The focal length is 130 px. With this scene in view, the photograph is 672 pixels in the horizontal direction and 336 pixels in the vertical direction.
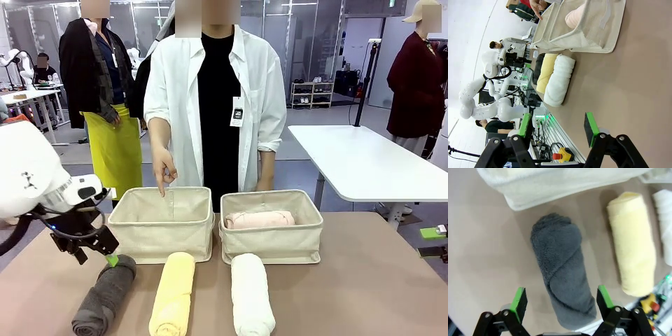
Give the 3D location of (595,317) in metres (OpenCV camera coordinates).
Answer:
(0.067, 0.120, 0.212)

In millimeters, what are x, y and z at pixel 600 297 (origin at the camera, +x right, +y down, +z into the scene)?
(43, 47, 126)

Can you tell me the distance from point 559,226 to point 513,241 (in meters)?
0.106

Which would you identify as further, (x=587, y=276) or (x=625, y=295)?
(x=625, y=295)

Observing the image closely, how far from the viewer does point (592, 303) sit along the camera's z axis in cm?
21.3

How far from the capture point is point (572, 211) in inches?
9.19

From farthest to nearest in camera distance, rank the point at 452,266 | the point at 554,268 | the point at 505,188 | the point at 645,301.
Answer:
the point at 645,301 > the point at 452,266 > the point at 554,268 > the point at 505,188

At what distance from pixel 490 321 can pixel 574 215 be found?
217 mm

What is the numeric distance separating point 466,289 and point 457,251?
87 mm

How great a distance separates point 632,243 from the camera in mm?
205

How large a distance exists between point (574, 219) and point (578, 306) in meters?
0.159

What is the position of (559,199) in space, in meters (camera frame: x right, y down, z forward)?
(-0.001, -0.102, 0.224)

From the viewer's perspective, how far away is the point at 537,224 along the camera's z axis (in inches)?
6.97

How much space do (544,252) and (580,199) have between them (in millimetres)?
135

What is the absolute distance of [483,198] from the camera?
196 millimetres

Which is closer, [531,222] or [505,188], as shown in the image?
[505,188]

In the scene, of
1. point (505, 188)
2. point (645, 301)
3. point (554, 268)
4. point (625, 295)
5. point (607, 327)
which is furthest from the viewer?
point (645, 301)

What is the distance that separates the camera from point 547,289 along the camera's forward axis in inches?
7.65

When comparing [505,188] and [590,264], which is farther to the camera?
[590,264]

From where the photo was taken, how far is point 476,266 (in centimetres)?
21.8

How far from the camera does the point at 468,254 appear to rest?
211mm

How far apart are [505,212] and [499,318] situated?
185 millimetres

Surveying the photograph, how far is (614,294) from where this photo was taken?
29.4 centimetres
